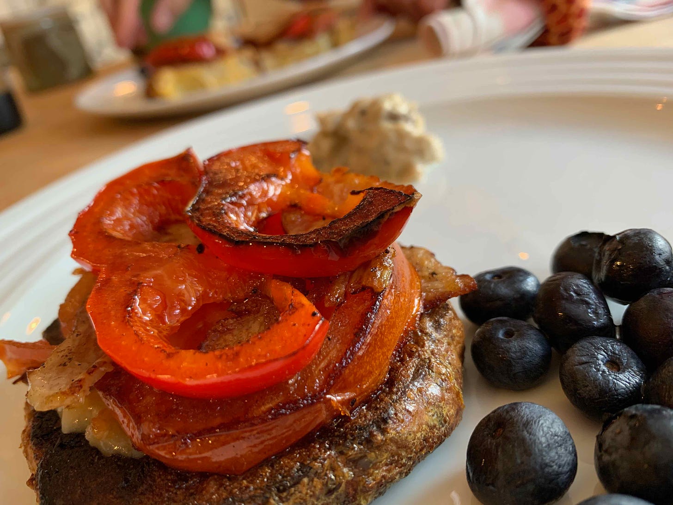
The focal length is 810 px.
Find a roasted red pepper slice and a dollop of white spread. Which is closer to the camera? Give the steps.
Roasted red pepper slice: at (279, 403), depth ≈ 13.6 cm
Dollop of white spread: at (377, 140), depth ≈ 24.9 cm
Comparison: 13.6 < 24.9
Closer to the camera: roasted red pepper slice
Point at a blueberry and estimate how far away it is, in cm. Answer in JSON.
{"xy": [602, 376], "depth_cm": 14.1}
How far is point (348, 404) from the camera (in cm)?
14.2
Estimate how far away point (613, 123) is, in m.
0.246
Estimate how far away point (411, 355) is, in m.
0.154
